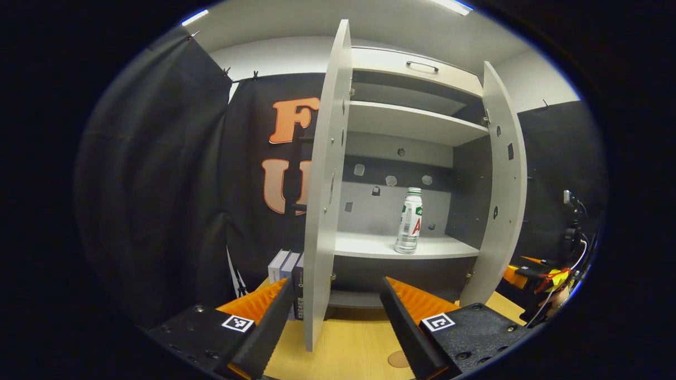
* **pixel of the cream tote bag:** not visible
* **front-most of the white bottle, point (263,105):** the white bottle
* **point (401,93) z distance from camera:** 56.5 centimetres
* **farther from viewpoint the grey cabinet at (411,125) vs point (393,203):** point (393,203)
